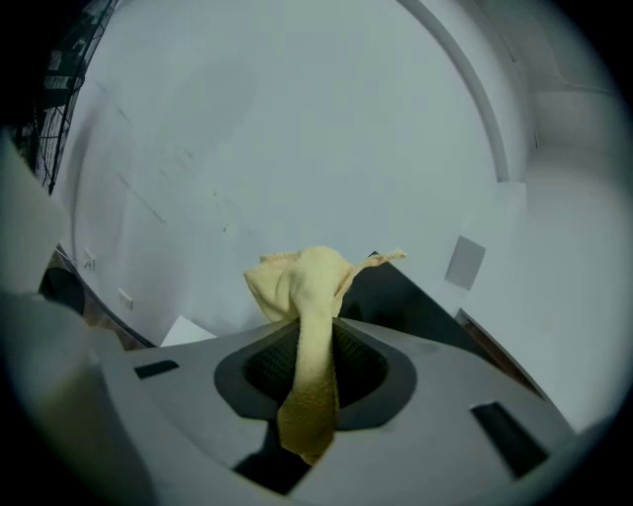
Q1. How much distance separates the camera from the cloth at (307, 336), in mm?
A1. 91

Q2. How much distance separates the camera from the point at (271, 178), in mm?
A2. 344

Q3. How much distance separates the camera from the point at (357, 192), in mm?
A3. 400

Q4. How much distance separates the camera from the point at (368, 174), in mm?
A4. 386

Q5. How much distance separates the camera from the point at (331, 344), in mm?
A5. 93

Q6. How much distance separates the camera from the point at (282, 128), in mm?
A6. 303

